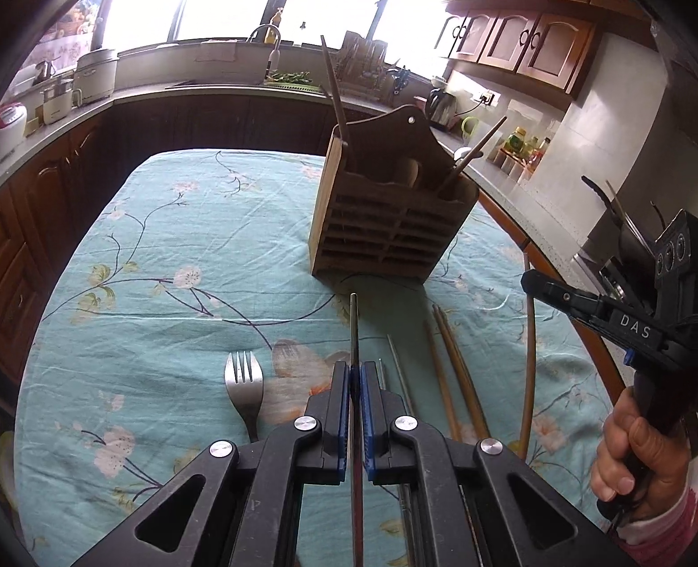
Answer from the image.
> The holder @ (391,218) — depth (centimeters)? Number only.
27.6
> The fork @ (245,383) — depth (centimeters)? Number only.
19.7
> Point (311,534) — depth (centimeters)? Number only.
13.7
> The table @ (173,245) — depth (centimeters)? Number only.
28.6
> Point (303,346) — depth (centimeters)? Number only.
24.8
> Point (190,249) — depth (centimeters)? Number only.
28.8
